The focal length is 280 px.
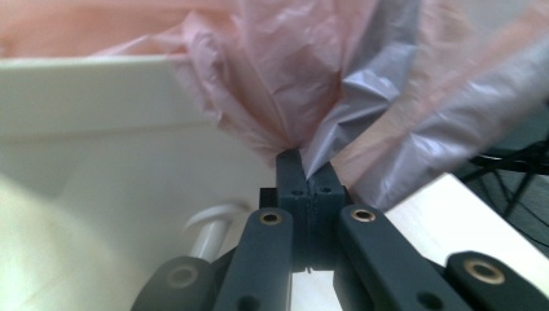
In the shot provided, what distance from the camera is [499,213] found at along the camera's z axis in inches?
46.48

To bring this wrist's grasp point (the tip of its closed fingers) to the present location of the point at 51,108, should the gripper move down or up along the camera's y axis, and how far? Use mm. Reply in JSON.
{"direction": "up", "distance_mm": 28}

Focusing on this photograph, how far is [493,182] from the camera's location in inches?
49.92

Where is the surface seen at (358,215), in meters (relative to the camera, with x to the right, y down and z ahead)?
(0.022, 0.016, 0.073)

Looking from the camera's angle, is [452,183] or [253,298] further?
[452,183]

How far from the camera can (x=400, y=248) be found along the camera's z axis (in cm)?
5.9

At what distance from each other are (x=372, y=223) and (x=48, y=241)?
15.19 inches

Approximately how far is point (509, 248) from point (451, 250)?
0.089 metres

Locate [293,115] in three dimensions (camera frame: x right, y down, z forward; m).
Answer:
(0.008, -0.016, 0.115)

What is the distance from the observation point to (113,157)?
0.521ft

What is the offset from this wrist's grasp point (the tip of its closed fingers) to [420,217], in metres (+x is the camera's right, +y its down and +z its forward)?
(0.196, 0.081, 0.279)

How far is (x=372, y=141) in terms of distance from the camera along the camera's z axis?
0.115 m

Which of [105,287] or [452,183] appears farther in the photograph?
[452,183]

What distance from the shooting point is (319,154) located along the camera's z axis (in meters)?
0.094

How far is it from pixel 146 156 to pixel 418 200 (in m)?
0.379

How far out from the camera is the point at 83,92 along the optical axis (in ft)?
0.434

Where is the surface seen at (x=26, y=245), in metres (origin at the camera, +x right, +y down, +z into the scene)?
(-0.278, 0.102, 0.314)

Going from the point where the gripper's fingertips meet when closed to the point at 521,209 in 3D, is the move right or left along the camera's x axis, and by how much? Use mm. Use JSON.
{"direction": "right", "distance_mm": 1057}

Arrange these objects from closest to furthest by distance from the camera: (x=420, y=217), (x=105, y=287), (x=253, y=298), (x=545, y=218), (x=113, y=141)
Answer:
(x=253, y=298) → (x=113, y=141) → (x=105, y=287) → (x=420, y=217) → (x=545, y=218)

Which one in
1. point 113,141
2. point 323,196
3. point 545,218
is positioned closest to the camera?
point 323,196

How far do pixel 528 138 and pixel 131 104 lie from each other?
108.8 centimetres

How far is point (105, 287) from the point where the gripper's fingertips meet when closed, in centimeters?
30.1

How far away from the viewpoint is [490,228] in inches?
15.56

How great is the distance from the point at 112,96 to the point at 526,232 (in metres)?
1.543

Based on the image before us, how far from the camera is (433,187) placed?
0.422 m

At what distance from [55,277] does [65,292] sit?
2.0cm

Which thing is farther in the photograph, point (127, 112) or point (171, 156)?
point (171, 156)
